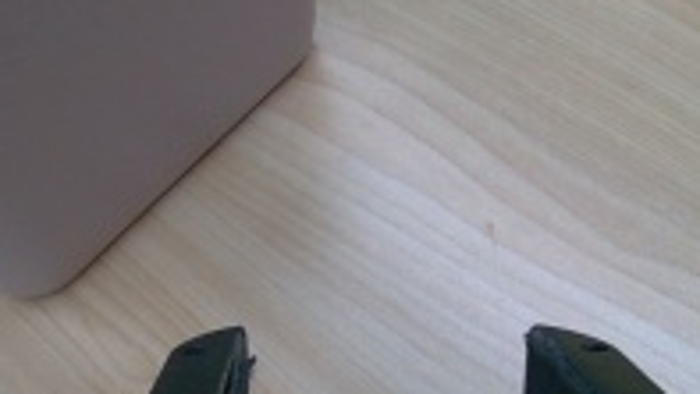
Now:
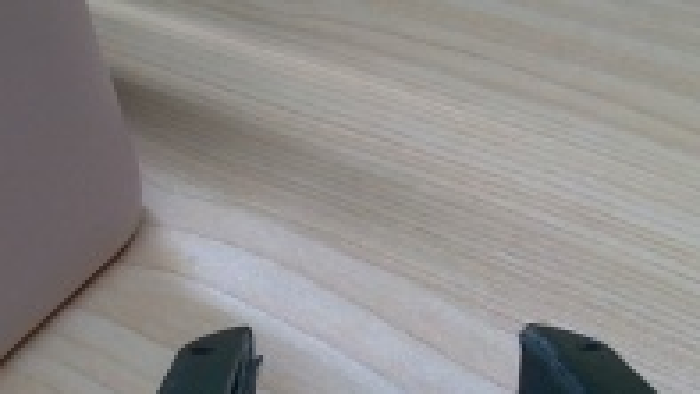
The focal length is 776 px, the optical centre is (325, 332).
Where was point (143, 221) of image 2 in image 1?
[312, 48]
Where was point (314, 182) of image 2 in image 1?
[434, 29]
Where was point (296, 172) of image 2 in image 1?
[421, 18]
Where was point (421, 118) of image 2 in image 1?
out of view
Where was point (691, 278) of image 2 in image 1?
[686, 135]
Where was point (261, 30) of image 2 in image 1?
out of view
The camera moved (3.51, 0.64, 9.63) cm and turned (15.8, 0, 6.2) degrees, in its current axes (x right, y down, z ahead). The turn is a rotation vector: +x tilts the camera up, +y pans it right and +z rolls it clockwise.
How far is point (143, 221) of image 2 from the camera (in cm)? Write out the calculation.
Match in image 1: (312, 48)
Lens distortion: small
Without the rotation = (312, 48) rotated by (-15.8, 0, -6.2) degrees = (295, 276)
Shift in x = 295 − 143 = 152 px
Pixels from centre = 295 − 325 = -30 px
Depth = (focal length × move right − pixels from centre × move ahead) / shift = (776 × 3.51 − (-30) × 9.63) / 152 = (2723.76 − (-288.9)) / 152 = 3012.66 / 152 = 19.8 cm
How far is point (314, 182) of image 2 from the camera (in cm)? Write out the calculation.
Match in image 1: (434, 29)
Lens distortion: small
Without the rotation = (434, 29) rotated by (-15.8, 0, -6.2) degrees = (407, 247)
Shift in x = 407 − 314 = 93 px
Pixels from centre = 407 − 325 = 82 px
Depth = (focal length × move right − pixels from centre × move ahead) / shift = (776 × 3.51 − 82 × 9.63) / 93 = (2723.76 − 789.66) / 93 = 1934.1 / 93 = 20.8 cm
